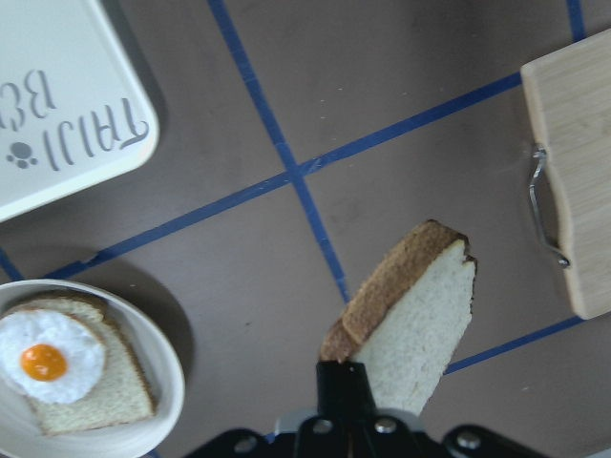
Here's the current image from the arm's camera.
How far from point (270, 420) is the crust-edged slab @ (410, 315) (inches)? Don't guess: give "unknown" if it isn't shown.

12.6 inches

